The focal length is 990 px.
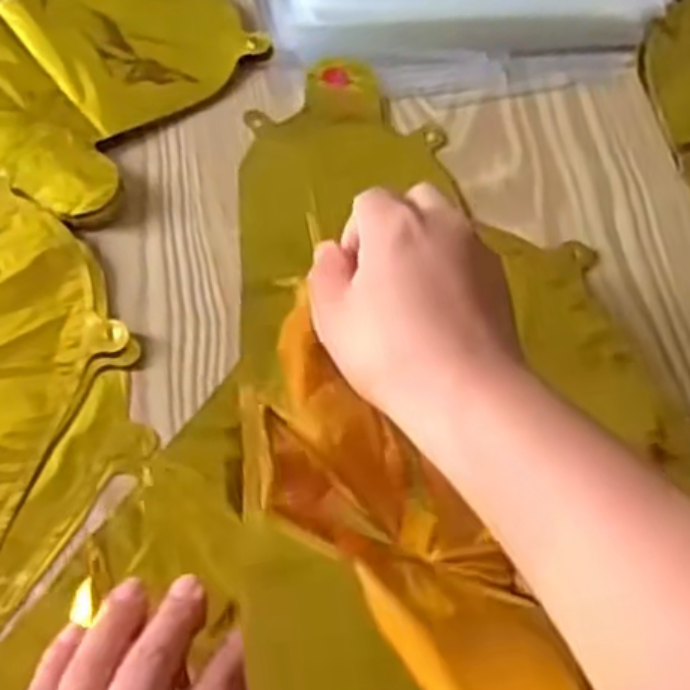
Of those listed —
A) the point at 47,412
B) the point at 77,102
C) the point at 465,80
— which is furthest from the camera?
the point at 465,80

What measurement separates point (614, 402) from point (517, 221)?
10.7cm

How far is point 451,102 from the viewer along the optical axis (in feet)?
1.820

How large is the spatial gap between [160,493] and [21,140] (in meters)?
0.203

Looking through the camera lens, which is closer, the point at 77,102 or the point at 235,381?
the point at 235,381

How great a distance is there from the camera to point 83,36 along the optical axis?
52.9cm

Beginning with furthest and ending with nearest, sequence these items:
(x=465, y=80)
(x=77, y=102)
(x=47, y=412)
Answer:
1. (x=465, y=80)
2. (x=77, y=102)
3. (x=47, y=412)

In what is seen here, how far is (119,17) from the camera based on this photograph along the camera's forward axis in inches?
21.23

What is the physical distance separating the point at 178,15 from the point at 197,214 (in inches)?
5.11

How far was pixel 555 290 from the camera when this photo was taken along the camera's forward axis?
499mm

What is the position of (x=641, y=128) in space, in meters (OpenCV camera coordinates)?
(0.155, -0.116, 0.563)

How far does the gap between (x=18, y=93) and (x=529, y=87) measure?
0.914 ft

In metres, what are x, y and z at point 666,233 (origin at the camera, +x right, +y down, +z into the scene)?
(0.157, -0.056, 0.527)

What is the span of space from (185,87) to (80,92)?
5.6cm

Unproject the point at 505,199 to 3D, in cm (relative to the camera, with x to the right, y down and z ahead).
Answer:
(8.0, -7.5, 52.8)

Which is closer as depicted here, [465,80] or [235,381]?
[235,381]

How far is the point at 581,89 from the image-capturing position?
22.64 inches

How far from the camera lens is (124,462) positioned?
41.3 cm

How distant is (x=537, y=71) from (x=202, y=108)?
19.0 centimetres

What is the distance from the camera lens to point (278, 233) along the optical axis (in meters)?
0.475

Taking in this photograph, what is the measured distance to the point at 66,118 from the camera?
497 mm

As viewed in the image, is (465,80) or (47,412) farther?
(465,80)

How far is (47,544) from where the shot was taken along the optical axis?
0.390 m
